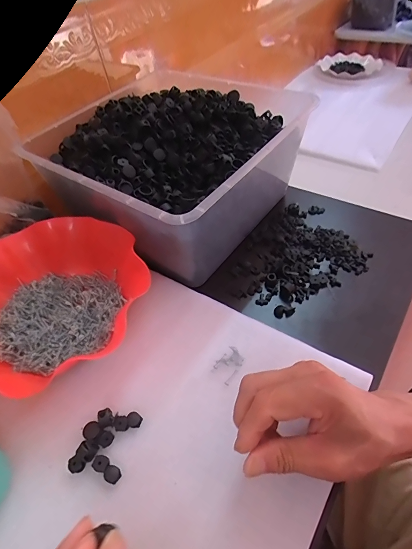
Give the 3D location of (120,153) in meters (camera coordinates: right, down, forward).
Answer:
(-0.105, -0.149, 0.408)

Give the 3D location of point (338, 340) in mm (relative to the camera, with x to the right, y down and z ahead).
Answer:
(143, 72, 358)

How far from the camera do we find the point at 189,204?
35.3cm

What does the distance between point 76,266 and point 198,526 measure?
317 millimetres

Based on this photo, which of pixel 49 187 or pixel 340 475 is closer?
pixel 340 475

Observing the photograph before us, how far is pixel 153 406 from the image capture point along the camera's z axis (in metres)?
0.326

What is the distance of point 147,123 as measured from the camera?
418 millimetres

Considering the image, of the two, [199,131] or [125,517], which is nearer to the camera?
[125,517]

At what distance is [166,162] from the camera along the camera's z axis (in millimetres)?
422

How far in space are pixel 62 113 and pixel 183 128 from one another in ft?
0.620

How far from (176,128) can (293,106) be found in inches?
6.35

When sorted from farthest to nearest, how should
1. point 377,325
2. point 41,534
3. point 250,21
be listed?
point 250,21
point 377,325
point 41,534

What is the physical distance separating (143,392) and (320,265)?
269mm

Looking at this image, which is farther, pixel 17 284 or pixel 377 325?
pixel 17 284

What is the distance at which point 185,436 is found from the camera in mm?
311

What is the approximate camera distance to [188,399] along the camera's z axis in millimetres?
327

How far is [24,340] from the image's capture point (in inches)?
14.35

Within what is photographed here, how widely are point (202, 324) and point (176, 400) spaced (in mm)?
90

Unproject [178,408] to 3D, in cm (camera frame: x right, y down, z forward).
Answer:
(-2.7, 13.1, 32.4)

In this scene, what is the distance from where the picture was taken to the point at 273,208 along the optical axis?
50.2 centimetres

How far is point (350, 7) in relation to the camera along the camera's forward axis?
991mm

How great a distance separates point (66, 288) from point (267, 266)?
0.863ft

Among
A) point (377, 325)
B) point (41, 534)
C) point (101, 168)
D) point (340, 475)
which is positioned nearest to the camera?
point (340, 475)
